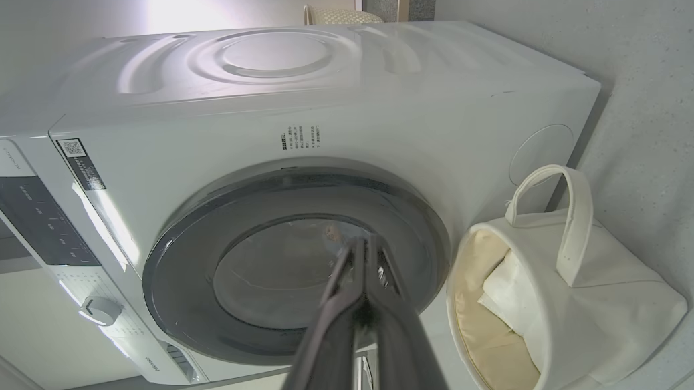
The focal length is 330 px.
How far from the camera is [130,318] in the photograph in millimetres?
545

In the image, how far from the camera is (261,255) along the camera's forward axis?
0.574m

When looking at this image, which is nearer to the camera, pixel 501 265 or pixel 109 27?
pixel 501 265

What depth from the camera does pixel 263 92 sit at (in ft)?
1.334

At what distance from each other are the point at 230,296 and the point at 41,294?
1417 mm

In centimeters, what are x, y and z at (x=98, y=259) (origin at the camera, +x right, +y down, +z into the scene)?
(-34.0, 8.8, 46.0)

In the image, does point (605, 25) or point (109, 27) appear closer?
point (605, 25)

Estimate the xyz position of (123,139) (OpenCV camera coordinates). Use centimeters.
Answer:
(-24.3, -6.1, 36.7)

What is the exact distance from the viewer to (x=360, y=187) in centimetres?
41.4

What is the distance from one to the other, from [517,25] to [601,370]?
62.5 cm

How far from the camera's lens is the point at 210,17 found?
108.4cm

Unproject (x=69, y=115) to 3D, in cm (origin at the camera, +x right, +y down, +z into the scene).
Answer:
(-30.9, -8.8, 37.3)

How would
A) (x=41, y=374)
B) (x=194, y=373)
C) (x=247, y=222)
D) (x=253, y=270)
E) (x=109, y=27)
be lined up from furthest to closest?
(x=41, y=374) > (x=109, y=27) > (x=194, y=373) > (x=253, y=270) > (x=247, y=222)

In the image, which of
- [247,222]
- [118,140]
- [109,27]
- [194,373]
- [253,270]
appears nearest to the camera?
[118,140]

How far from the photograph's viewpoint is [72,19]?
101.1 cm

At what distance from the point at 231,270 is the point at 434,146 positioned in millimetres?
380

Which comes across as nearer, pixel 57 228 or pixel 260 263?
pixel 57 228

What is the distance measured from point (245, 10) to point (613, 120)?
1.090 meters

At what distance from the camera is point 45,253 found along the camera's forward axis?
1.451 feet

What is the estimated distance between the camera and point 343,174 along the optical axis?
1.308 feet

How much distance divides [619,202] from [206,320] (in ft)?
2.231

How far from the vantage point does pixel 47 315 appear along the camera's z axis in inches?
59.52

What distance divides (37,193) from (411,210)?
0.452 meters
